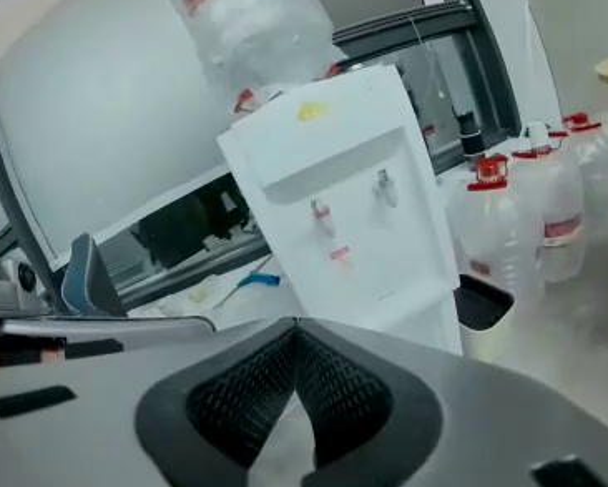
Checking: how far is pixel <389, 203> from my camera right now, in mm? The camera is 378 millimeters from pixel <389, 203>.
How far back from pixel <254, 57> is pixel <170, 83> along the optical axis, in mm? Around 517 millimeters, I think.
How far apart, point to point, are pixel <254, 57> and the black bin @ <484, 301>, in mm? About 889 millimeters, straight-line.
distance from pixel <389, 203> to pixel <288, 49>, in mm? approx 307 millimeters
